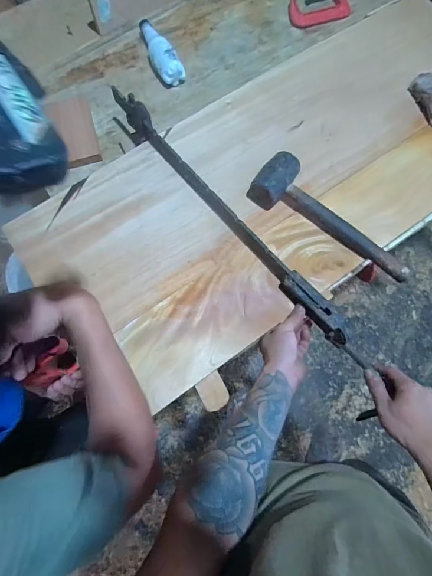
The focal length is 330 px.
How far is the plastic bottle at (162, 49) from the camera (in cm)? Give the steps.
Endpoints: (142, 19), (177, 86)
Physical size ≈ 18.3 cm
Size in the image = √((177 − 142)² + (86 − 19)²) = 76 px
Distance from the camera = focal length × physical size ÷ size in the image = 330 × 18.3 ÷ 76 = 79.5 cm
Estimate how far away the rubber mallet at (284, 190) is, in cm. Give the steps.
Endpoints: (257, 173), (407, 272)
Physical size ≈ 33.1 cm
Size in the image = √((407 − 257)² + (272 − 173)²) = 180 px
Distance from the camera = focal length × physical size ÷ size in the image = 330 × 33.1 ÷ 180 = 60.7 cm
